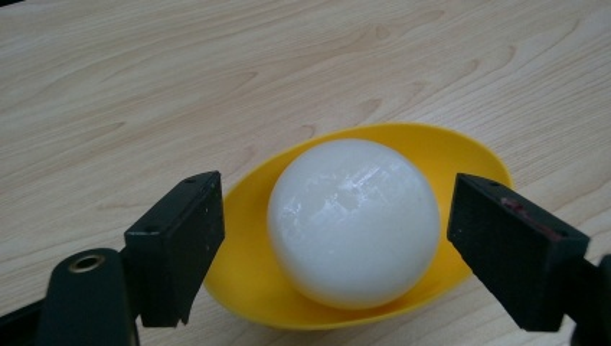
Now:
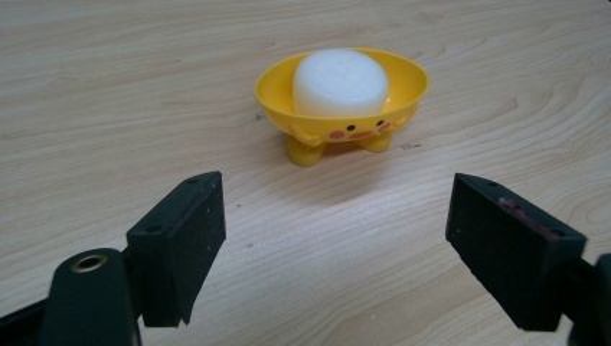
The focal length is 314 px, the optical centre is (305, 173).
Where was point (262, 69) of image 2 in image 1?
[239, 126]
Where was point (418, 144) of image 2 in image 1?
hidden
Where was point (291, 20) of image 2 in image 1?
[280, 27]
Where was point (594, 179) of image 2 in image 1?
out of view
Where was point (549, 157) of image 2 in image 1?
out of view
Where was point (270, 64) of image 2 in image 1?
[250, 114]
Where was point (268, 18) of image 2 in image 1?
[247, 27]
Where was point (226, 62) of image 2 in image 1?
[187, 119]
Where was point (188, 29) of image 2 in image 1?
[134, 64]
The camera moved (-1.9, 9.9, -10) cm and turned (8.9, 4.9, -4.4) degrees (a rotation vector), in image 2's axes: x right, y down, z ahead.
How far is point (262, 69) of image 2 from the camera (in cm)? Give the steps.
Same point in image 1: (239, 126)
Lens distortion: small
With the camera's turn undone = (239, 126) rotated by (-8.9, -4.9, 4.4) degrees = (213, 169)
Shift in y = 169 - 69 = 100 px
Pixels from centre = 169 - 173 = -4 px
Depth = (focal length * move down - pixels from centre * move ahead) / shift = (314 * 9.9 - (-4) * (-10)) / 100 = (3108.6 - 40) / 100 = 3068.6 / 100 = 30.7 cm
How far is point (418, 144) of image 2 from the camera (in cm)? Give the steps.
Same point in image 1: hidden, so can't triangulate
Depth by eye ≈ 26.6 cm
